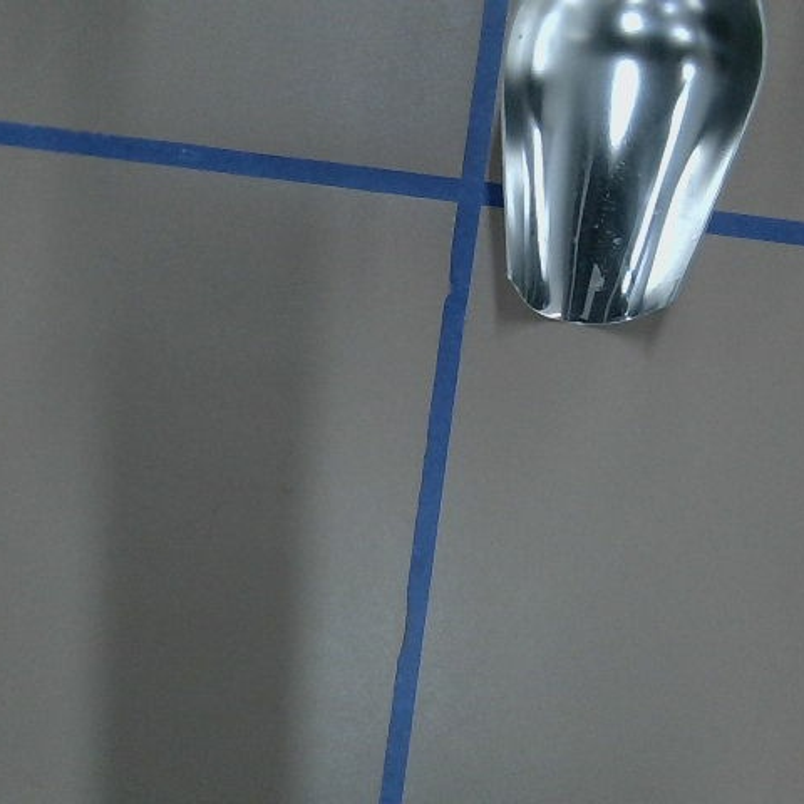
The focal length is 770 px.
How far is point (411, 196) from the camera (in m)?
0.329
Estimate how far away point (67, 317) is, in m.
0.333
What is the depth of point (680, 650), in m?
0.342
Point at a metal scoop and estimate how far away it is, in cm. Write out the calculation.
Location: (627, 151)
Opposite edges: (503, 162), (731, 162)
Apparent size = 731 - 503 = 228 px
True size ≈ 8.7 cm
Distance = focal length * true size / apparent size = 770 * 8.7 / 228 = 29.4 cm
